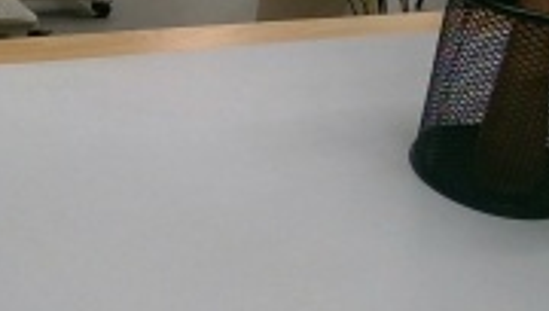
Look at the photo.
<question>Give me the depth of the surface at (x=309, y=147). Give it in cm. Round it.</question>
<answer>36cm.</answer>
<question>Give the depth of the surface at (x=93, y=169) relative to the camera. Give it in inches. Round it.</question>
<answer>Roughly 12in from the viewpoint.</answer>
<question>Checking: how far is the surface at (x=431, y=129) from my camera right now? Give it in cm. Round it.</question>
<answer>34cm.</answer>
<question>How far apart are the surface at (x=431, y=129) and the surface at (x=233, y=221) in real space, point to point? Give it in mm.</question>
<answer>They're about 112mm apart.</answer>
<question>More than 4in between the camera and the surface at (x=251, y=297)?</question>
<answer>Yes.</answer>
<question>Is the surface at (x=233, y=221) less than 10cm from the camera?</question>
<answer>No.</answer>
